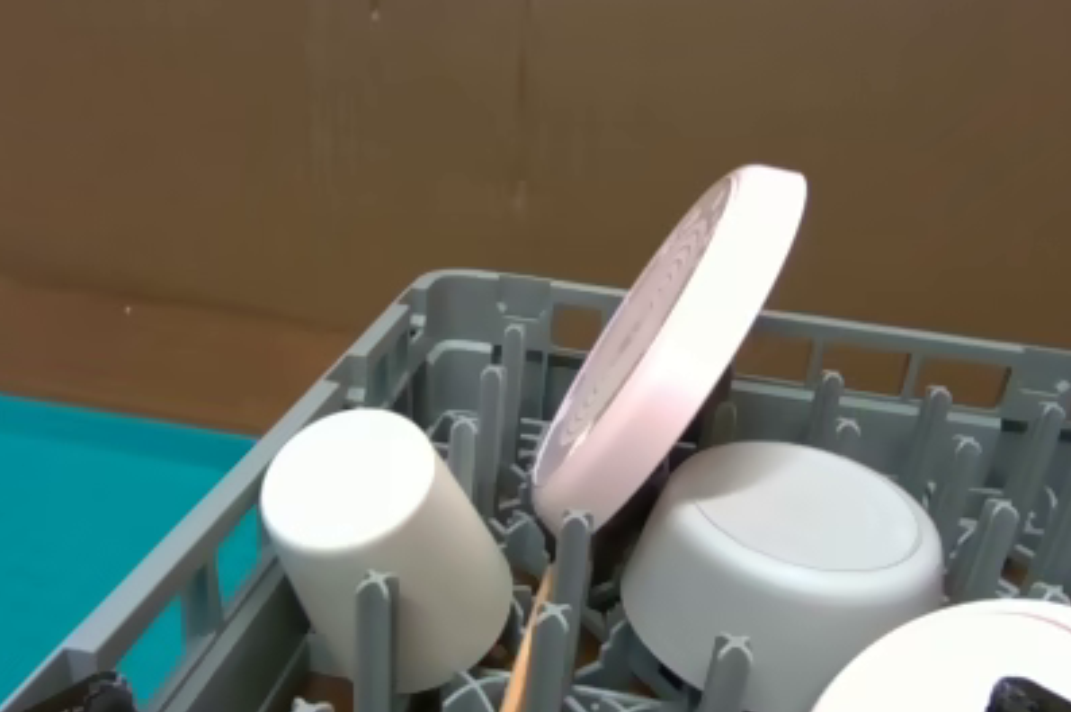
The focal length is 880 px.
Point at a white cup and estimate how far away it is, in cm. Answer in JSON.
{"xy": [362, 502], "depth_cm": 26.6}
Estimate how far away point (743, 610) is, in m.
0.279
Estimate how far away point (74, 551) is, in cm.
39.4
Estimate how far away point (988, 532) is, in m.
0.341
